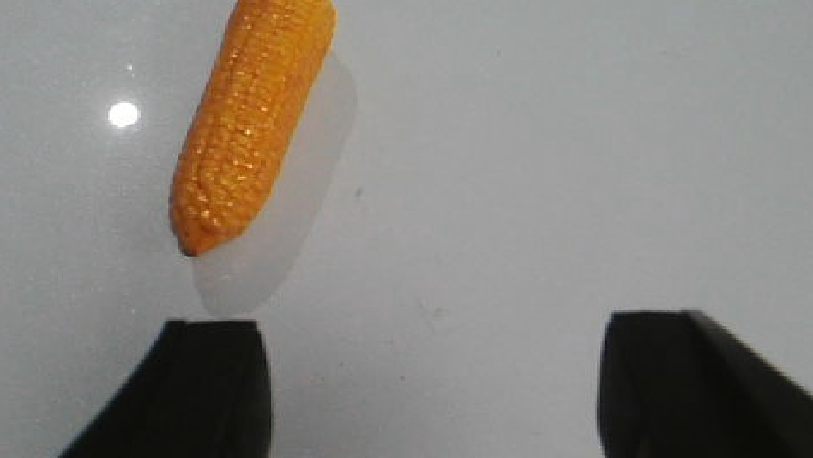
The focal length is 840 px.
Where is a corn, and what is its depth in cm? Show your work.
Position in the image: (280, 24)
Endpoints: (203, 97), (292, 133)
Size in pixels = sqrt((292 - 203)^2 + (133 - 97)^2) = 96 px
True size: about 3.9 cm
Depth = focal length * true size / size in pixels = 840 * 3.9 / 96 = 34.1 cm
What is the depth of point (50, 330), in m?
0.333
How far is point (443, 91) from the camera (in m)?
0.405
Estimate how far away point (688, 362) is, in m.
0.100
